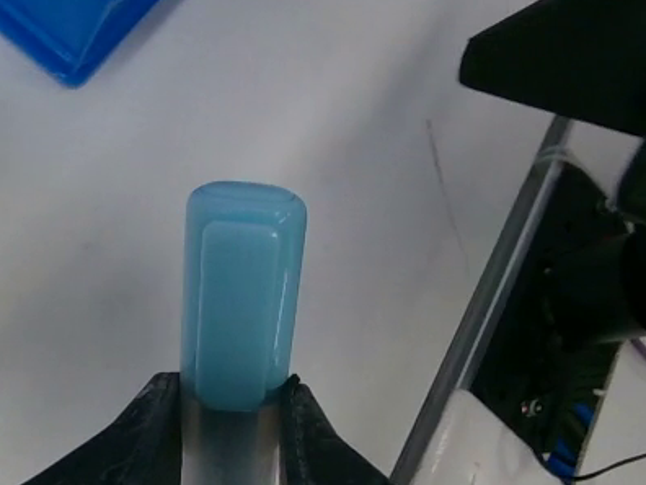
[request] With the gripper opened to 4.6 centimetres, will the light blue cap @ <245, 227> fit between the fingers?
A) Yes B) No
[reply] A) Yes
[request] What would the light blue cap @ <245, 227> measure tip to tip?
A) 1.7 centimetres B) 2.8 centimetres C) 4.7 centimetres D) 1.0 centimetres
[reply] C) 4.7 centimetres
